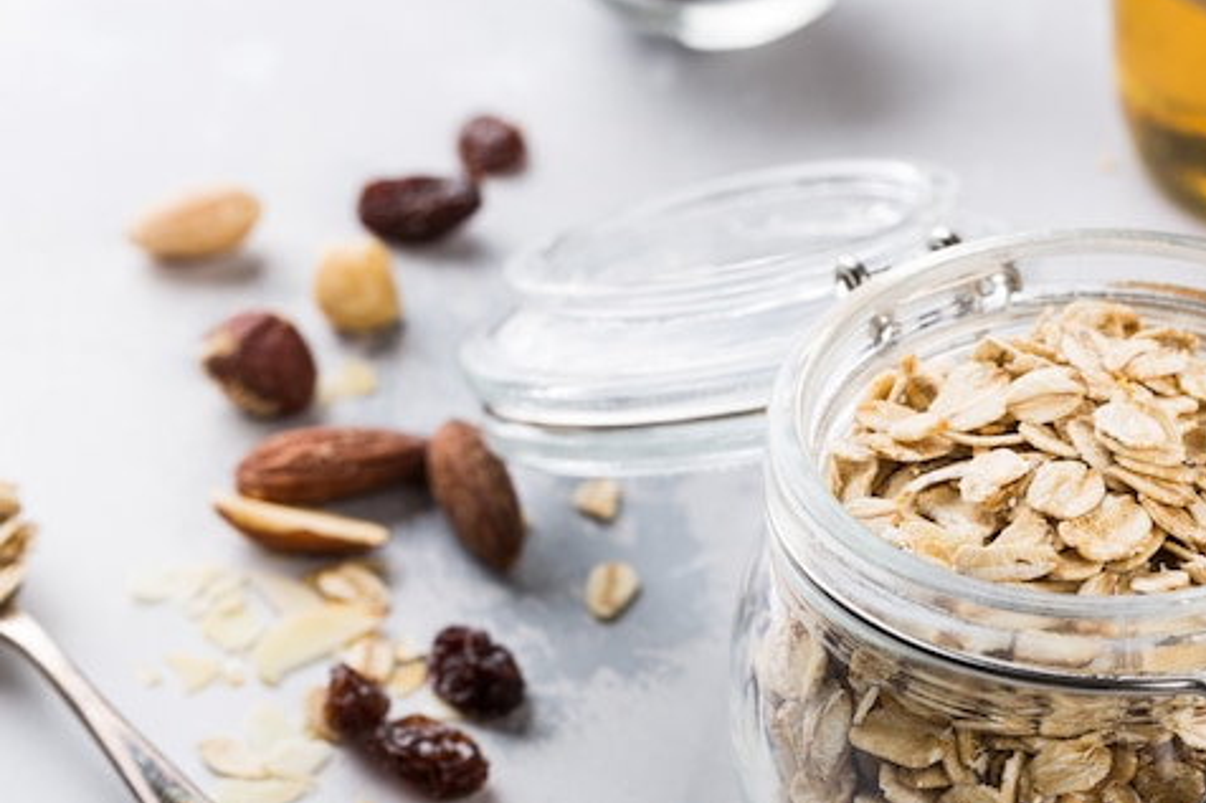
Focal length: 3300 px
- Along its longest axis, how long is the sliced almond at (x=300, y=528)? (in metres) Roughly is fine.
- 0.02 m.
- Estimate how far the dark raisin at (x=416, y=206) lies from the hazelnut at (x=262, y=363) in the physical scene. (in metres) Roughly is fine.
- 0.04 m.
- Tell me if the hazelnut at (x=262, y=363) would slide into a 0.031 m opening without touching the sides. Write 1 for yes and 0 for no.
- 1
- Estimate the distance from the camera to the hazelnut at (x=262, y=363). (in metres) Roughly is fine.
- 0.43 m.
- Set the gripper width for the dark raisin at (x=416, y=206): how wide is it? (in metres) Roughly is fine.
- 0.01 m.
